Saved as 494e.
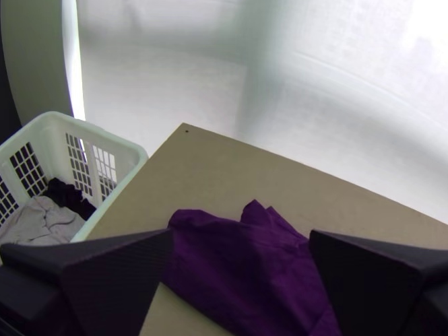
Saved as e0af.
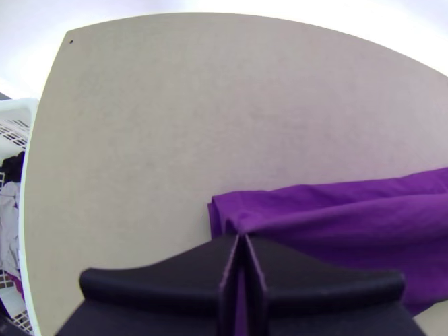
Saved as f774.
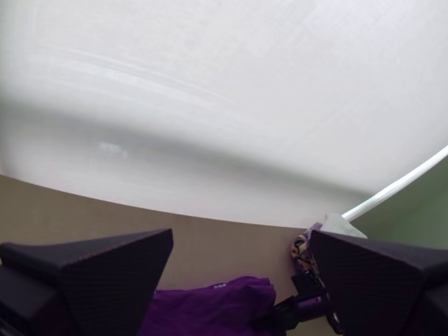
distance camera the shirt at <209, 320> 0.350 meters
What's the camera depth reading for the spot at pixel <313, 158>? 0.555 meters
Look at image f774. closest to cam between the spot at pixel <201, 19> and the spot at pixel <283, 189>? The spot at pixel <201, 19>
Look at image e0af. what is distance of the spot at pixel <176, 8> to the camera 0.265 meters
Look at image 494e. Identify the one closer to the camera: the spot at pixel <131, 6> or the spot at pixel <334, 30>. The spot at pixel <334, 30>
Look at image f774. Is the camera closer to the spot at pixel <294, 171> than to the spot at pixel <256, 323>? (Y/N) N
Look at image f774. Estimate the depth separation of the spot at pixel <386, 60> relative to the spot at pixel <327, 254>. 0.231 meters
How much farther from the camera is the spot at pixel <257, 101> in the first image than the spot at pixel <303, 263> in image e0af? 0.430 meters
